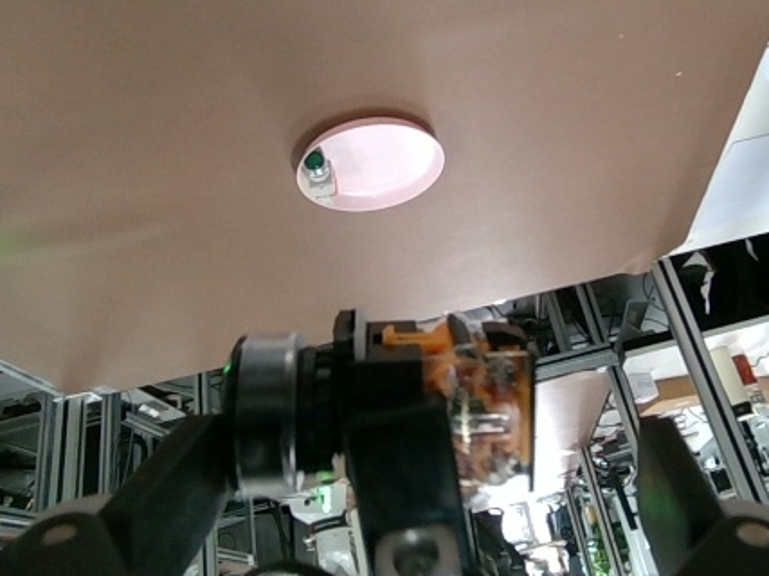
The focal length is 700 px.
Operator: alignment move for the switch @ (481, 407)? Round it. Answer in a sentence.
Robot: Go 0.01 metres right and 0.01 metres up.
